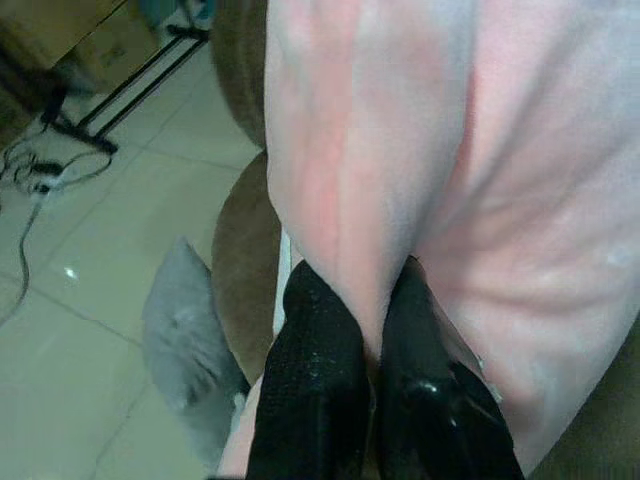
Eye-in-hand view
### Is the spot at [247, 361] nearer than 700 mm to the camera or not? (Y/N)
Y

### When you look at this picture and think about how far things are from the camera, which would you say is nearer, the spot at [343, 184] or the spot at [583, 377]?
the spot at [343, 184]

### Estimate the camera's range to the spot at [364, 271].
approx. 67 mm

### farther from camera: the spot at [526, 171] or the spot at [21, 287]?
the spot at [21, 287]

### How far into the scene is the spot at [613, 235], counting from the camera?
approx. 105 mm

